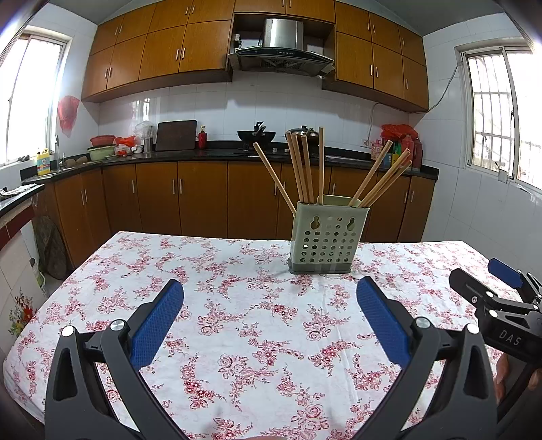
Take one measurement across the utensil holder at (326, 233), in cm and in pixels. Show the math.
True size ≈ 15.4 cm
Opposite edges: (322, 273), (334, 195)
Apparent size = √((334 - 322)² + (273 - 195)²) = 79 px
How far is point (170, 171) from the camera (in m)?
1.376
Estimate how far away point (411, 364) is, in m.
0.044
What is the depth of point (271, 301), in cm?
31.6
